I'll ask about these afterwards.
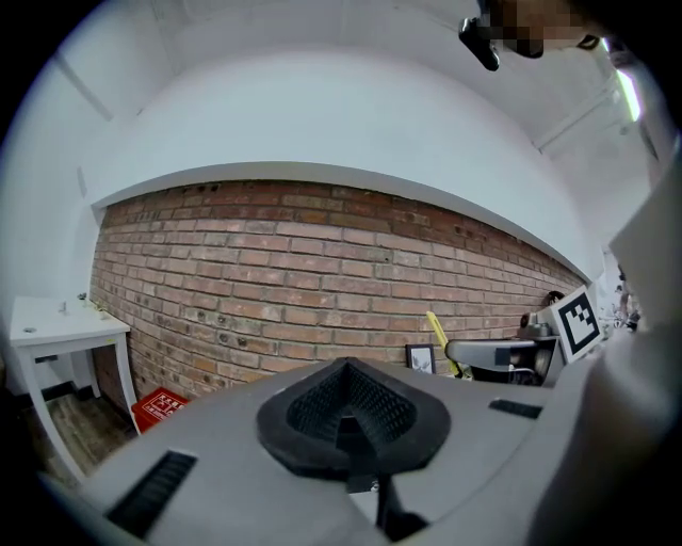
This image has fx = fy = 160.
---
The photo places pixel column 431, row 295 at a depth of 0.563 meters.
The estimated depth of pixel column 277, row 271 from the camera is 0.518 meters.
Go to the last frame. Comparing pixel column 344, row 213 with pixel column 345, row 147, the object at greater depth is pixel column 344, row 213.
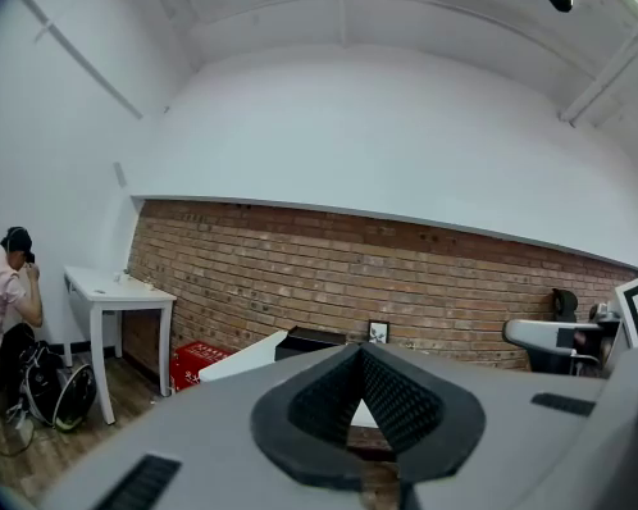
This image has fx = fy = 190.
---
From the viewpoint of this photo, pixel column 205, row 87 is 1.418 meters away.
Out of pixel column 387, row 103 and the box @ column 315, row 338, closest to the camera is the box @ column 315, row 338.
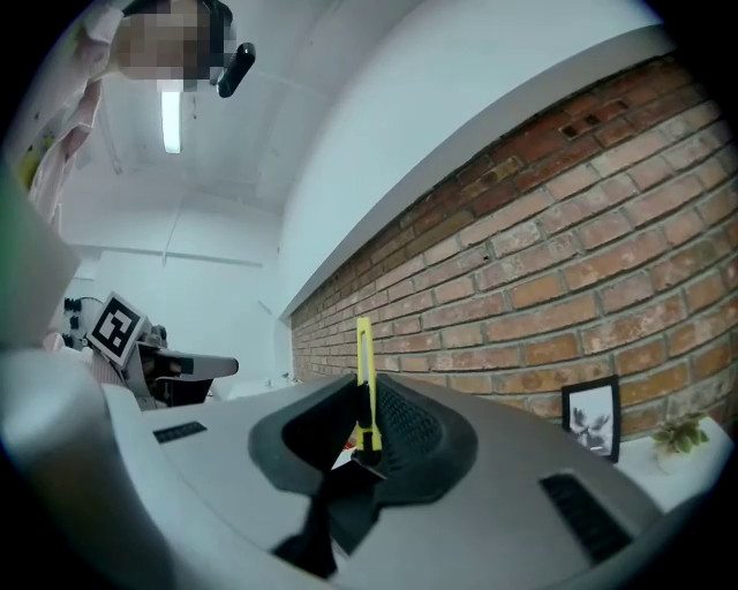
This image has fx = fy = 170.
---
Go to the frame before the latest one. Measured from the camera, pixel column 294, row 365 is 0.090 meters away.
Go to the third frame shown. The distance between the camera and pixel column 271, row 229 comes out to 2.184 meters.
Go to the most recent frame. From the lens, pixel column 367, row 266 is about 0.741 meters away.
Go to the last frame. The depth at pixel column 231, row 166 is 1.511 meters.
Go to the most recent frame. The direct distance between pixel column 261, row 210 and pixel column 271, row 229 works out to 0.383 meters.
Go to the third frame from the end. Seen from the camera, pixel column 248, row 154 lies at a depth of 0.411 meters.
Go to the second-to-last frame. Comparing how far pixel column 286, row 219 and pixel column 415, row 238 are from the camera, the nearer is pixel column 415, row 238.
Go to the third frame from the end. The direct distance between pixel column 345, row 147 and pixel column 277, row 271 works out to 0.471 meters.
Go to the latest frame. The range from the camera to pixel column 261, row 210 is 2.164 meters.
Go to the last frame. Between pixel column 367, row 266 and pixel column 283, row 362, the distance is 1.597 meters.
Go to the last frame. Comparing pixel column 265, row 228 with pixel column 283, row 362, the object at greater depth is pixel column 265, row 228.
